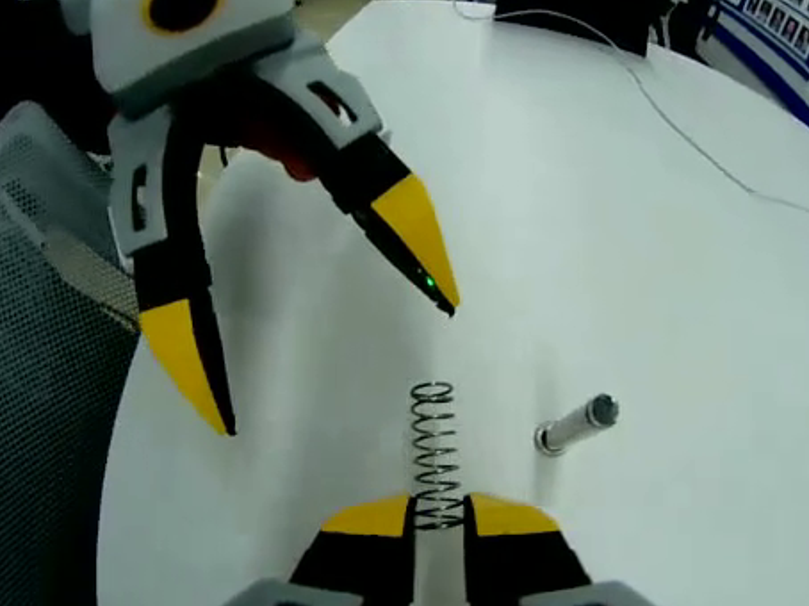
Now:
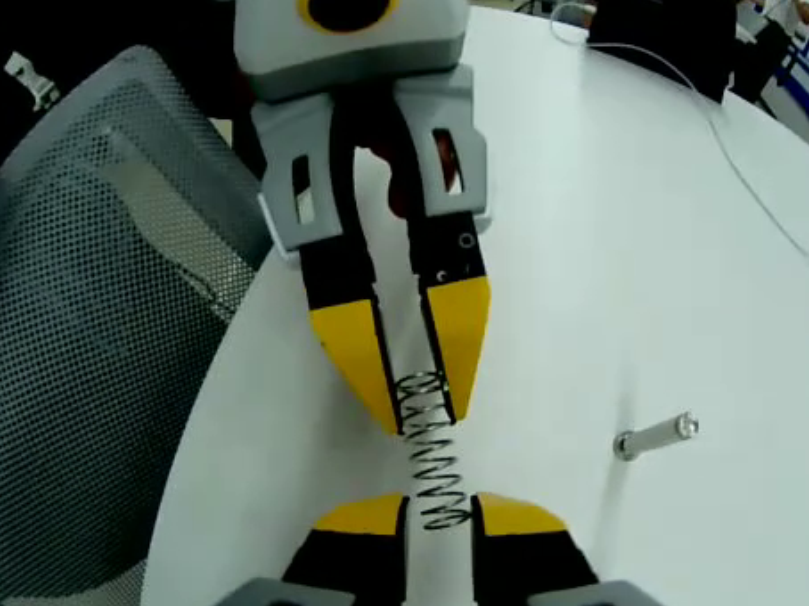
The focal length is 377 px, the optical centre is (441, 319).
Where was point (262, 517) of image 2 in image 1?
[179, 547]
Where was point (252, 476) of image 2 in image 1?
[165, 507]
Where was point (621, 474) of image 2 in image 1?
[549, 472]
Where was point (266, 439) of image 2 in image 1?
[172, 468]
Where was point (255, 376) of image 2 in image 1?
[158, 406]
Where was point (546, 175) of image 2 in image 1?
[442, 153]
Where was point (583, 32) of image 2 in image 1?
[490, 7]
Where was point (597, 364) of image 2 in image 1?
[508, 348]
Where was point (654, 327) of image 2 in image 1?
[577, 296]
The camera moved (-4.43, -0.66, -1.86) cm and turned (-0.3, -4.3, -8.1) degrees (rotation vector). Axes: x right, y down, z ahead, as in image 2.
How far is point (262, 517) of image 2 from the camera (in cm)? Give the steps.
Same point in image 1: (179, 547)
Lens distortion: too large to triangulate
Depth by eye ≈ 15.6 cm
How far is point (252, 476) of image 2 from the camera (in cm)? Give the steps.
Same point in image 1: (165, 507)
Lens distortion: too large to triangulate
Depth by eye ≈ 16.5 cm
